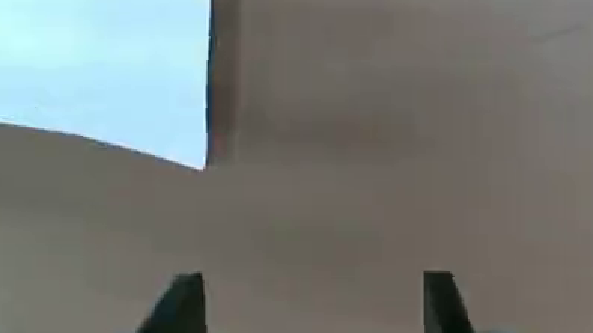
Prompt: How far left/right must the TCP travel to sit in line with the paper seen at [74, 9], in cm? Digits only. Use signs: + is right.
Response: -23.7

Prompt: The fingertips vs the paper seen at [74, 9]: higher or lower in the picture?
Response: lower

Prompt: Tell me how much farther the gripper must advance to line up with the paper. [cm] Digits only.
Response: 37.1

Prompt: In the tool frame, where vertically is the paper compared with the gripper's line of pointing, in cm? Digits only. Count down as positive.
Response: -8.1

